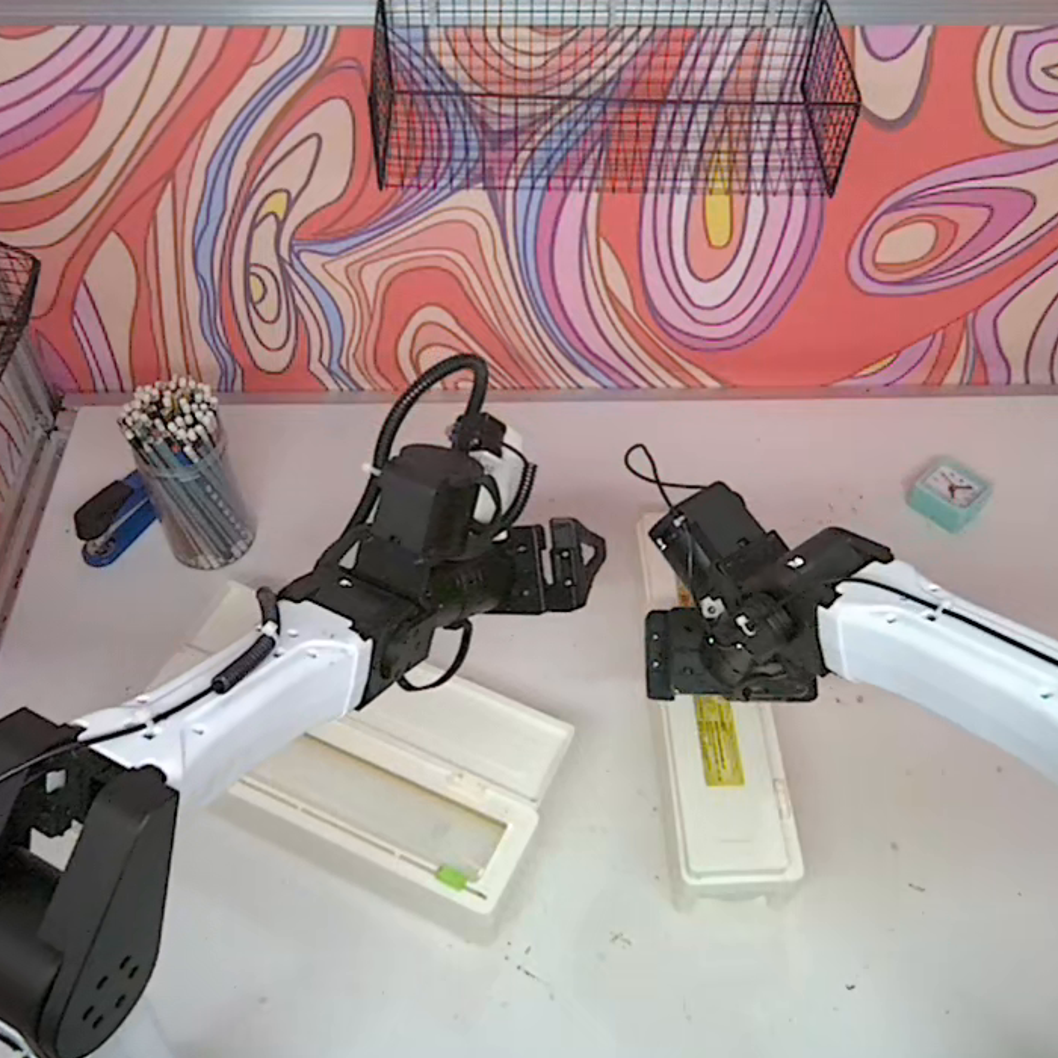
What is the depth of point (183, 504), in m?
1.009
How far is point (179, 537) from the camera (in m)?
1.049
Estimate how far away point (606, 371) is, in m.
1.244
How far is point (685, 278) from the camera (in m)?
1.161
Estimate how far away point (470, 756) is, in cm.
87.9
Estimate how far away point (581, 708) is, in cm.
100.4
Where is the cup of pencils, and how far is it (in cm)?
(176, 426), 95.3 cm
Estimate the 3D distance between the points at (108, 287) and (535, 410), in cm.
47.3
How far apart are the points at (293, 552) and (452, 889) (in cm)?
41.2
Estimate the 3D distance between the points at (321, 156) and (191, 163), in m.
0.123
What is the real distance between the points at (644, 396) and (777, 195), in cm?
27.4
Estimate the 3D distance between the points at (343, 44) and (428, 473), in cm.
47.4
